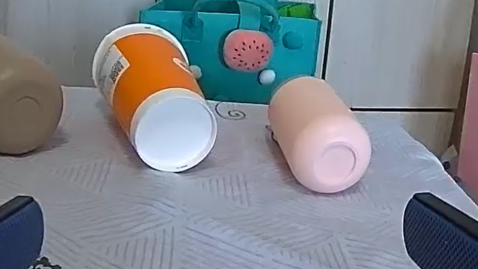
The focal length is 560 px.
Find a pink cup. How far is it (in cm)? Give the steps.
Location: (318, 134)
Opposite edges: (285, 160), (350, 110)
Size in the image = sqrt((350 - 285)^2 + (160 - 110)^2) = 82 px
Physical size ≈ 5.7 cm
Distance from the camera = focal length * physical size / size in the image = 560 * 5.7 / 82 = 38.9 cm
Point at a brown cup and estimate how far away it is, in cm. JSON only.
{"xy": [2, 91], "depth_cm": 36.8}
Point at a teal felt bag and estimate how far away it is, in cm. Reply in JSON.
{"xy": [230, 48], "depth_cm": 87.9}
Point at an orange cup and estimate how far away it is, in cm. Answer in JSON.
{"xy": [155, 97], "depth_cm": 37.9}
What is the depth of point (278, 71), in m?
0.92
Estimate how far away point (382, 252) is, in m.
0.31
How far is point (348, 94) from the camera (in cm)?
117.1
